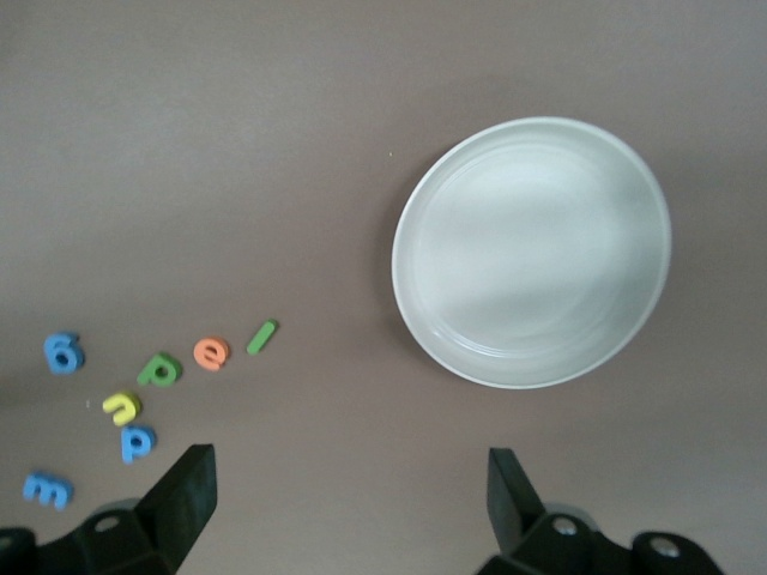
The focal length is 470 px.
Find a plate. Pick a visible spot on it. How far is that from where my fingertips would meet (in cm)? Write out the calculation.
Where the fingertips would meet: pixel (355, 458), depth ~ 16.4 cm
Plate: pixel (531, 256), depth ~ 35.1 cm
Ahead = object depth - fingertip depth = 35.1 - 16.4 = 18.7 cm
Right of the fingertips ~ 12.1 cm
Down from the fingertips ~ -8.4 cm
Total distance = sqrt(ahead**2 + right**2 + down**2) = sqrt(18.7**2 + 12.1**2 + (-8.4)**2) = 23.8 cm
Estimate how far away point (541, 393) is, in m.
0.39
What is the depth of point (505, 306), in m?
0.36
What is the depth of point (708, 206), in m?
0.34
